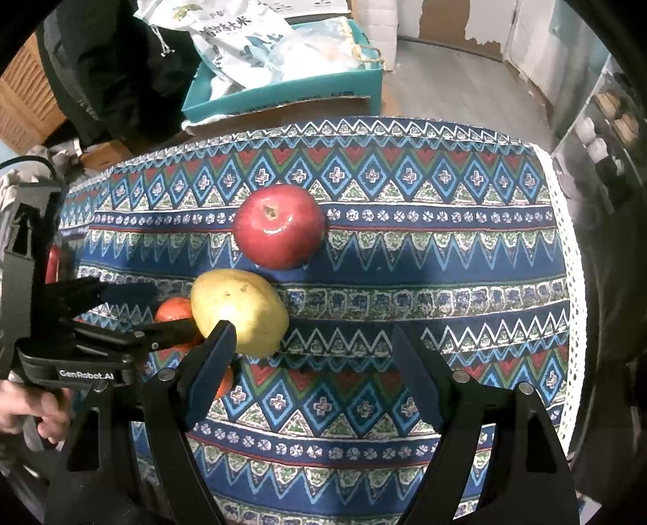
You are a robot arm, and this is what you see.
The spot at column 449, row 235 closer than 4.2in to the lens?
no

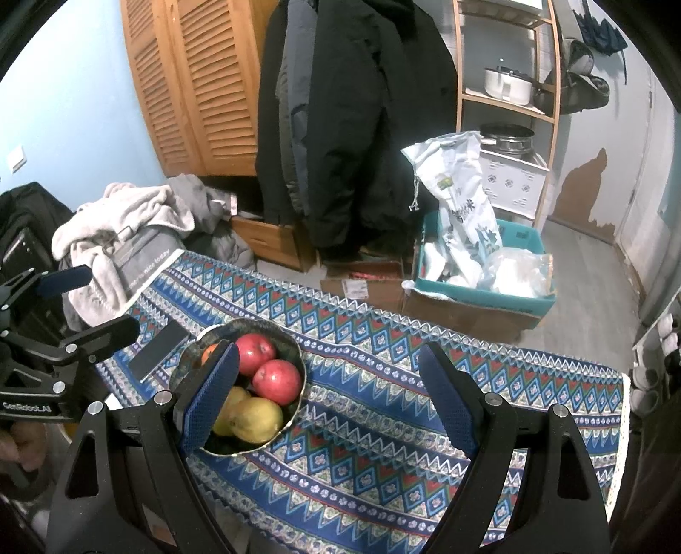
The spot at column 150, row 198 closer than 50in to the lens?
yes

